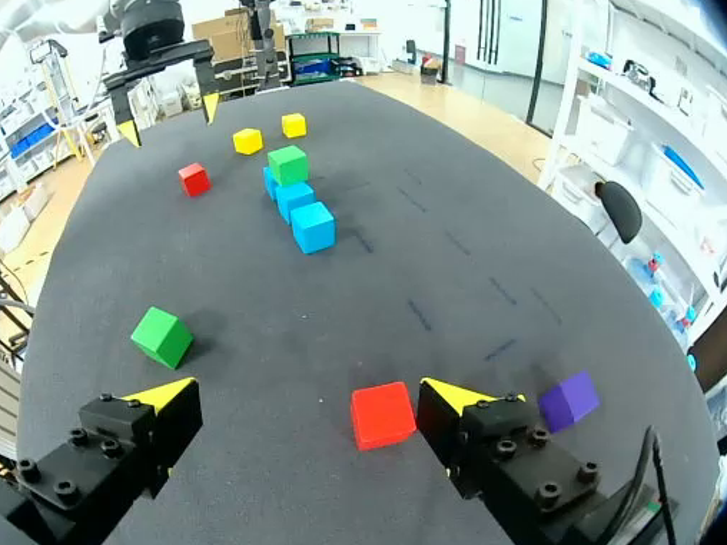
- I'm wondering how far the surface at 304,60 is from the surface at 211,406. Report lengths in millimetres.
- 4187 mm
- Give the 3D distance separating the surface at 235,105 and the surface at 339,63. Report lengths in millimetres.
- 3684 mm
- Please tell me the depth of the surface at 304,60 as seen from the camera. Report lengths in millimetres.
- 3178 mm
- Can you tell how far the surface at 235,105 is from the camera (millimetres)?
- 588 mm
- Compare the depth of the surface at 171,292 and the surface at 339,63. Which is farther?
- the surface at 339,63
